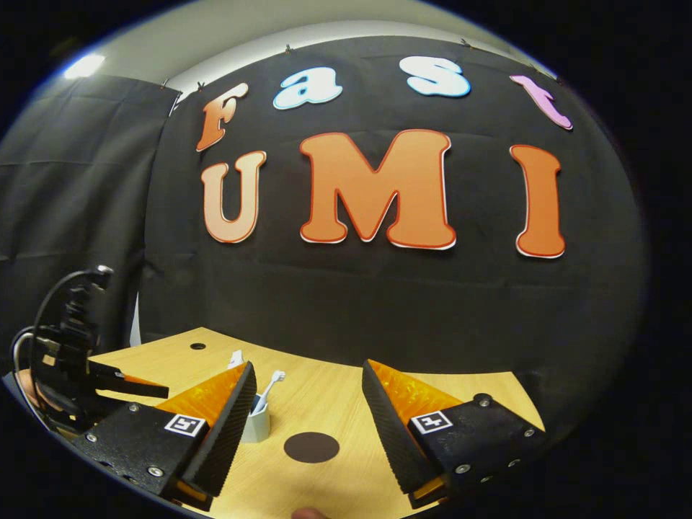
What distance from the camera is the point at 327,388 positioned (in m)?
0.461

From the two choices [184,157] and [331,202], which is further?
[184,157]

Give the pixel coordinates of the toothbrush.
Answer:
(275,378)

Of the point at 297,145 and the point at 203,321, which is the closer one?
the point at 297,145

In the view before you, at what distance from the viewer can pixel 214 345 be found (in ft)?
2.003

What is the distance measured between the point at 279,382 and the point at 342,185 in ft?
1.794

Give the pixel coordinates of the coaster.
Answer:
(311,446)

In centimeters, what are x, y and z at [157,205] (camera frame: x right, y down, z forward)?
(-73.8, -26.3, 66.8)

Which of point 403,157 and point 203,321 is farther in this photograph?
point 203,321

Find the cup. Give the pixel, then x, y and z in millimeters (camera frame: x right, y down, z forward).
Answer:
(257, 426), at (-121, 295, 246)

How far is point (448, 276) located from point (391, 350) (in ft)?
0.798

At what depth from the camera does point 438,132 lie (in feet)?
1.344

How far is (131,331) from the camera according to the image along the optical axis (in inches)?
23.52

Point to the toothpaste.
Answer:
(236, 358)

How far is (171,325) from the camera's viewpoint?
70.4cm

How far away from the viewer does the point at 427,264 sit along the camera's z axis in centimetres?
46.5

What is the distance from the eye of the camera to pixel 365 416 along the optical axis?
36.1cm

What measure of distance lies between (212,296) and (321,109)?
0.752 metres

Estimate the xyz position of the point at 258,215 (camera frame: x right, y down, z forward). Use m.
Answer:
(-0.234, -0.140, 0.584)

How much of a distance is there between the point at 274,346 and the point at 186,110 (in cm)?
119.5

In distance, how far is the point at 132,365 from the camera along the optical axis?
1.149 ft
